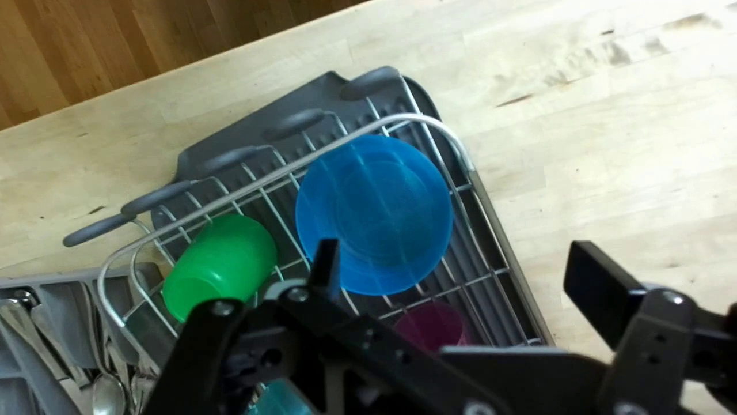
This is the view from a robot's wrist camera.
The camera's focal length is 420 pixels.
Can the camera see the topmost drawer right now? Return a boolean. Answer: false
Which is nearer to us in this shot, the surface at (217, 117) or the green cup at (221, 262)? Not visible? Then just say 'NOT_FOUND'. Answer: the green cup at (221, 262)
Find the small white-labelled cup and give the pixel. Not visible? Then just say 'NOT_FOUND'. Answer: NOT_FOUND
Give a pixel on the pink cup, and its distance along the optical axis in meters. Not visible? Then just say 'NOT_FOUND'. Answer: (433, 323), 0.407 meters
